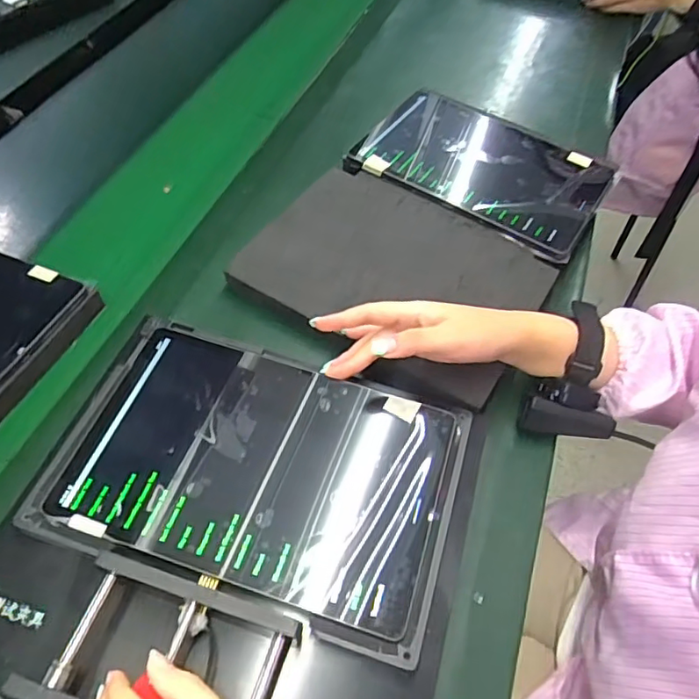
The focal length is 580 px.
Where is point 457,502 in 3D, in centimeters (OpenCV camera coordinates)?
(7.8, 11.0, 41.5)

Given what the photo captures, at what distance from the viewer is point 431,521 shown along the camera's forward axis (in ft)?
1.294

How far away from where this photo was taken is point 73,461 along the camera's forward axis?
412 mm

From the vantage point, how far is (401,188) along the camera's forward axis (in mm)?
616

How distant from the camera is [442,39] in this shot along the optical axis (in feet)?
3.221

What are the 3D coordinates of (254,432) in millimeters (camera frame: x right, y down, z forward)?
(-71, 62, 428)

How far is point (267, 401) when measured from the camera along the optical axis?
1.454 ft

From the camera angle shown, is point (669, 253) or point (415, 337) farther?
point (669, 253)

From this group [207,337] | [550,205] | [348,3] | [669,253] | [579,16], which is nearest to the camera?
[207,337]

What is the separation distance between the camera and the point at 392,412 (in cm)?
44.6

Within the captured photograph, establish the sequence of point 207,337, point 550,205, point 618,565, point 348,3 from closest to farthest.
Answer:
point 618,565, point 207,337, point 550,205, point 348,3

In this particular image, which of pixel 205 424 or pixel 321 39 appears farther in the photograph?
pixel 321 39

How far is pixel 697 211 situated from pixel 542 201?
5.141 feet

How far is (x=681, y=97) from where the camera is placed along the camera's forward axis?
1.112 metres

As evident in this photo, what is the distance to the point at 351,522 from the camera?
15.60 inches

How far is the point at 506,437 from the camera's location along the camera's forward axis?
0.480 m

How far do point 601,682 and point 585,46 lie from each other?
3.192 ft

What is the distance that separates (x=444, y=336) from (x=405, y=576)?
0.167 metres

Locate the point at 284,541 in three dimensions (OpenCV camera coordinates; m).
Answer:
(-0.044, 0.128, 0.385)

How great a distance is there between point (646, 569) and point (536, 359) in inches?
7.01

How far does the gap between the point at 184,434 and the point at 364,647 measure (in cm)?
19.1

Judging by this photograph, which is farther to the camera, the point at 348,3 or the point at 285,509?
the point at 348,3

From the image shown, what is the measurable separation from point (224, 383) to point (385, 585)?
0.191 meters
